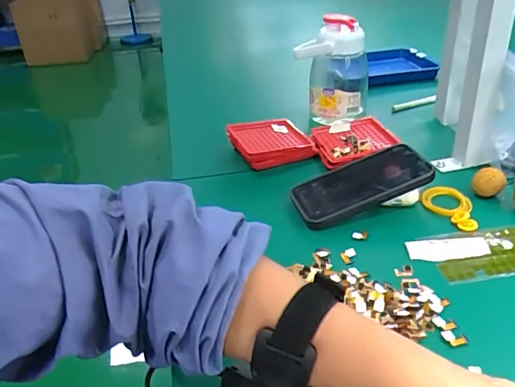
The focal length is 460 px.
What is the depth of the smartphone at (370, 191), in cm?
54.6
